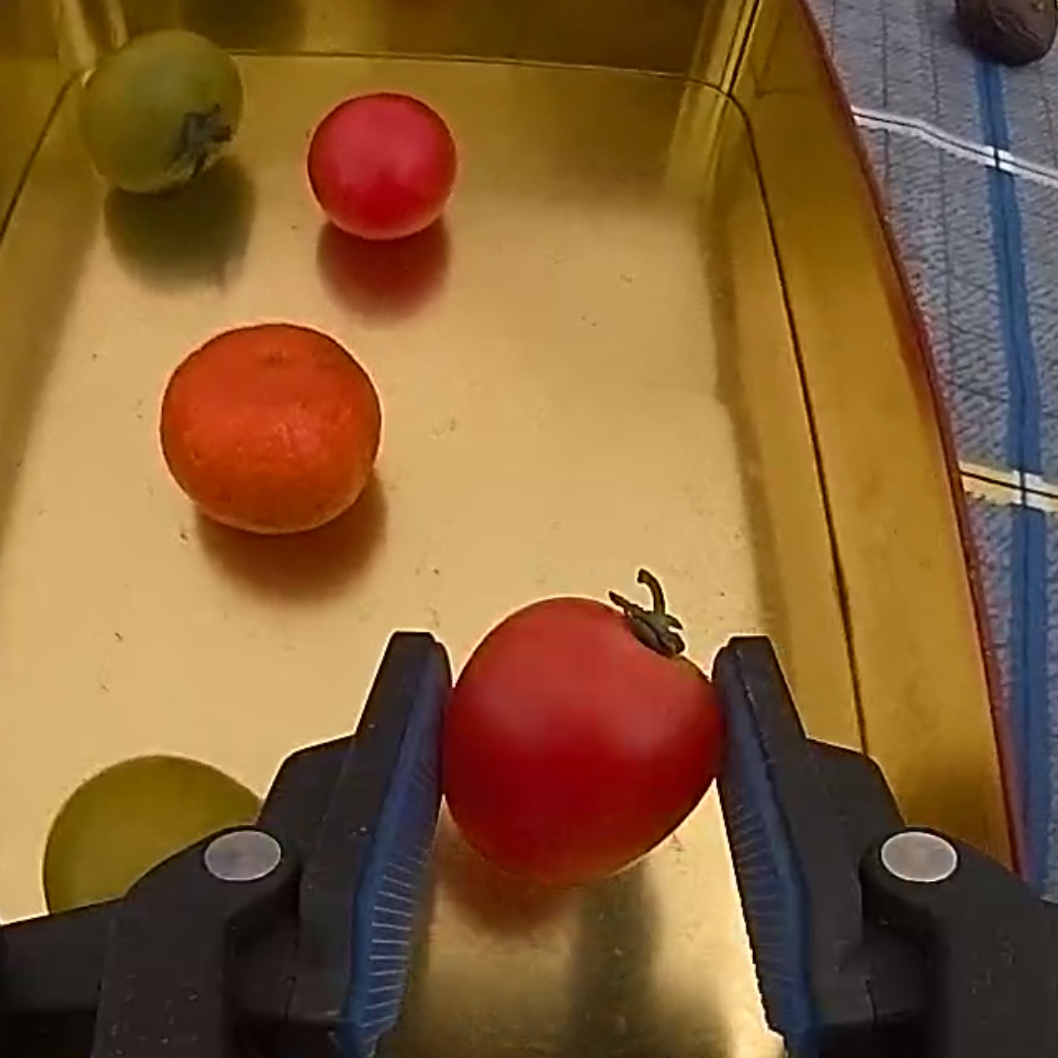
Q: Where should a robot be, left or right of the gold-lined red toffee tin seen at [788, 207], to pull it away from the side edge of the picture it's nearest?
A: left
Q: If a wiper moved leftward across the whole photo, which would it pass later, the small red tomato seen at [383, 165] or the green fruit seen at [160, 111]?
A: the green fruit
